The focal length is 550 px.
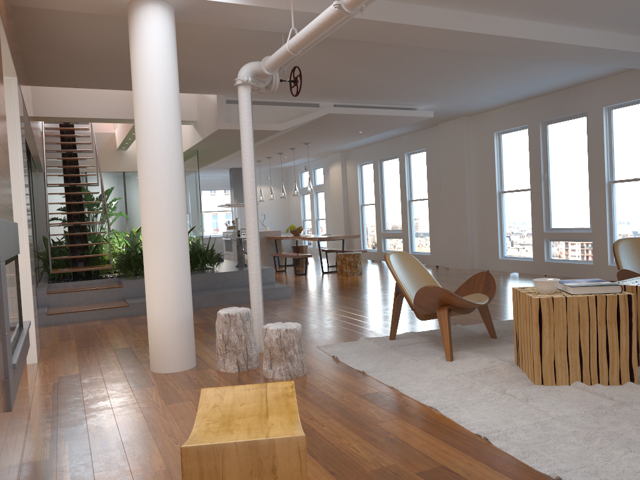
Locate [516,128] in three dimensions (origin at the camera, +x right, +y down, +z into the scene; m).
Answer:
(3.16, -1.79, 8.91)

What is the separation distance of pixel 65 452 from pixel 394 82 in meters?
5.73

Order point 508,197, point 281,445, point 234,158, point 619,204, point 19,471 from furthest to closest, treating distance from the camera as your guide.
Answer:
point 234,158, point 508,197, point 619,204, point 19,471, point 281,445

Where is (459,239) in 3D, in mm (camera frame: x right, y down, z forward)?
(2532, -17, 10093)

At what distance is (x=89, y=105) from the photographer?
24.7 ft

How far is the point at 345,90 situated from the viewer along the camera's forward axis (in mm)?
7279

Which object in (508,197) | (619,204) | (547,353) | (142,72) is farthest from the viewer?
(508,197)

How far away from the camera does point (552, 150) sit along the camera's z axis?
831cm

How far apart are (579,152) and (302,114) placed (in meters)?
3.98

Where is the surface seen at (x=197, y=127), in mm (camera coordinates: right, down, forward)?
(-1805, -1666, 8186)

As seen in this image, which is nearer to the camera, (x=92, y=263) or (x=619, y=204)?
(x=619, y=204)

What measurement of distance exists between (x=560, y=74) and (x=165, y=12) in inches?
206

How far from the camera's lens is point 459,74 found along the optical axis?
22.1 feet

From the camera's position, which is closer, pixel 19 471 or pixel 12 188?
pixel 19 471

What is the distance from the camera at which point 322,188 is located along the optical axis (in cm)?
1546

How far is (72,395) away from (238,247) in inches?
200

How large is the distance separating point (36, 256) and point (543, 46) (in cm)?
740

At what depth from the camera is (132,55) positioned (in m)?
3.89

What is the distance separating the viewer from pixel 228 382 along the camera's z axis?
3.62 meters

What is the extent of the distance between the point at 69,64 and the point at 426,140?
716cm

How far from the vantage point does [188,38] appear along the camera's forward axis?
495 centimetres

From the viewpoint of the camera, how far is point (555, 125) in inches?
325

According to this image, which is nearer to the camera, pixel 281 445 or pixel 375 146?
pixel 281 445
